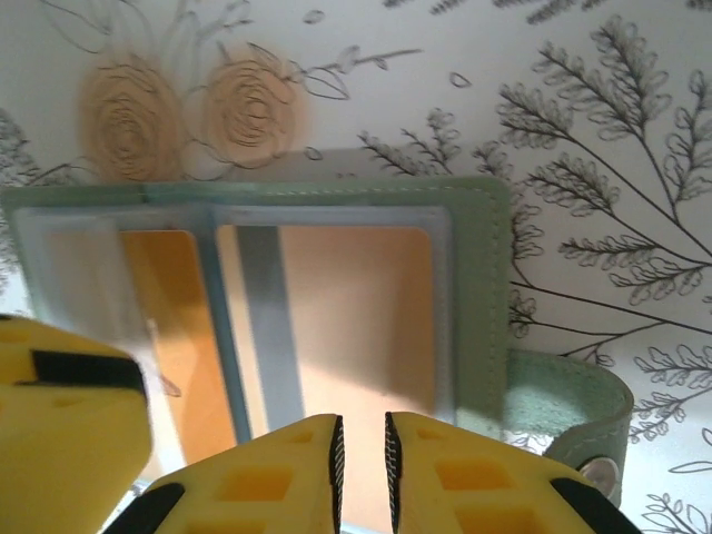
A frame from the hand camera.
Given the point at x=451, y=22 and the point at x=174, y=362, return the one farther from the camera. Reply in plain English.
Looks like the point at x=174, y=362.
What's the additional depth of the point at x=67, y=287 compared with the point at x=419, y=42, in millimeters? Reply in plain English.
About 39 millimeters.
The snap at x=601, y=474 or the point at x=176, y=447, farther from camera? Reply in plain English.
The point at x=176, y=447 is the farther one.
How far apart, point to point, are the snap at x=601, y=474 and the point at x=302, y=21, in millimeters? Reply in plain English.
~112 millimeters
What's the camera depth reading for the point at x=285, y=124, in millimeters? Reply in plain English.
Close to 106 millimeters.
